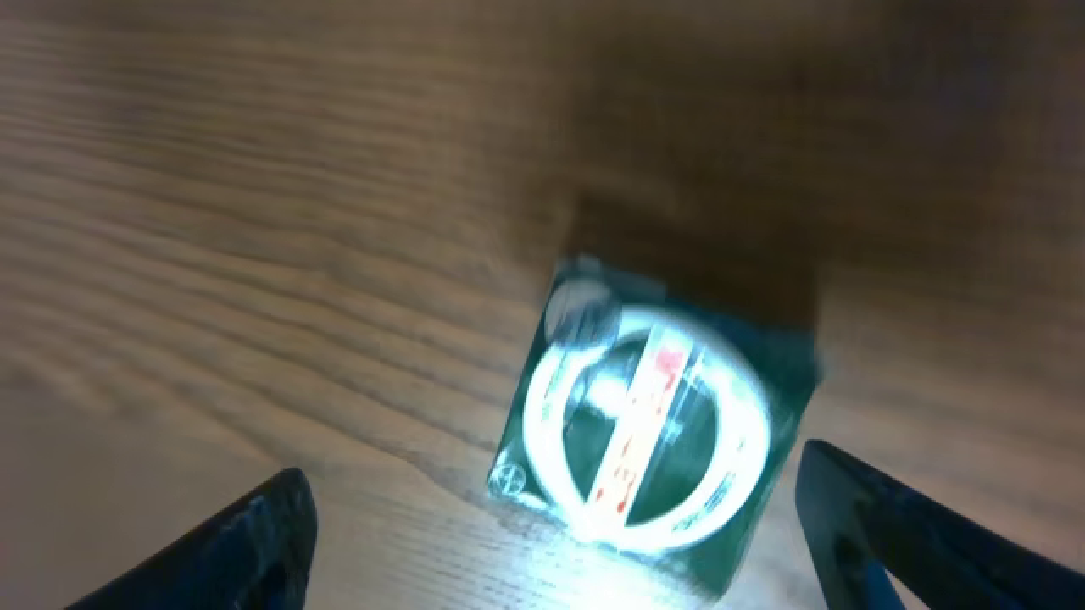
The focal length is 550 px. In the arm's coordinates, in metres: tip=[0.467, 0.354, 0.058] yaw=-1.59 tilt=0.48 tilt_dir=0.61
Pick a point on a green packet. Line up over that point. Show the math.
Green packet: at (665, 390)
Spot straight below the gripper: (580, 446)
Error right in the picture ≈ 0.019 m
Error up in the picture ≈ 0.015 m
Picture right, in the arm's axes = (cos(yaw), sin(yaw)) = (cos(-1.59), sin(-1.59)) = (-0.019, -1.000)
Picture up, in the arm's axes = (-sin(yaw), cos(yaw)) = (1.000, -0.019)
Move = error right × picture right + error up × picture up = 0.019 × (-0.019, -1.000) + 0.015 × (1.000, -0.019) = (0.015, -0.019) m
New position = tip + move = (0.467, 0.354) + (0.015, -0.019) = (0.482, 0.335) m
Distance to move = √(0.015² + (-0.019)²) = 0.024 m
Lined up before moving (within 0.02 m)? 0.024 ≥ 0.02, so no
